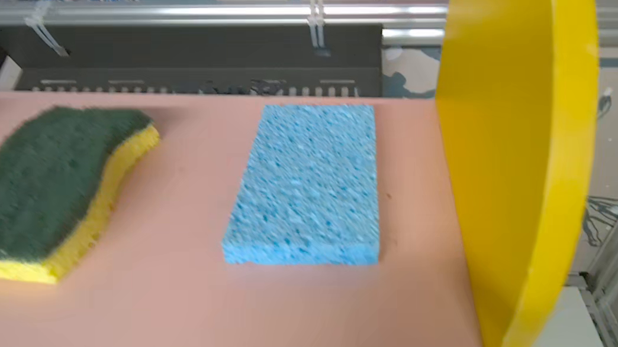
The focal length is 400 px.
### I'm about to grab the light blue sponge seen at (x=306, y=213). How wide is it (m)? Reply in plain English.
The light blue sponge seen at (x=306, y=213) is roughly 0.073 m across.

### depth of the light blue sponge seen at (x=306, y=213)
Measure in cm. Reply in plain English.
The distance from the camera to the light blue sponge seen at (x=306, y=213) is 19.9 cm.

